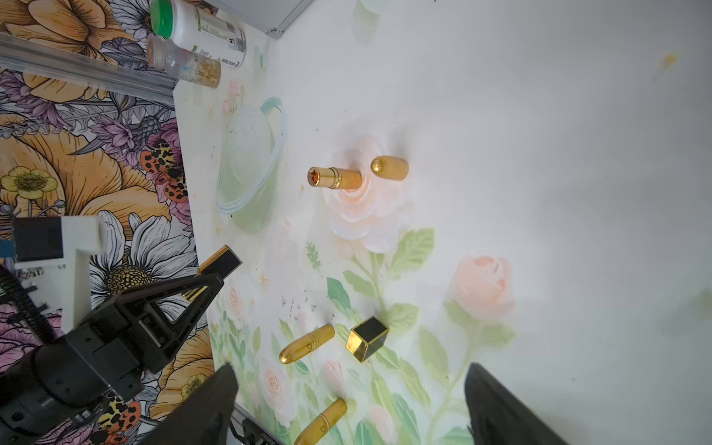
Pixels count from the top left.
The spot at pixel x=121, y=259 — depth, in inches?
The camera is 22.4 in from the spot at pixel x=121, y=259.
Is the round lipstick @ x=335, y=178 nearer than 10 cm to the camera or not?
No.
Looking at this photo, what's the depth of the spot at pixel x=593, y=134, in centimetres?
14.6 cm or so.
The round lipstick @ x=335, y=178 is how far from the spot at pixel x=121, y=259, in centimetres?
About 61.9 cm.
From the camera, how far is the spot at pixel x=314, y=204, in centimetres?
Depth: 31.6 cm.
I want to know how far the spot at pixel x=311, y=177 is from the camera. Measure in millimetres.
226 mm or so.
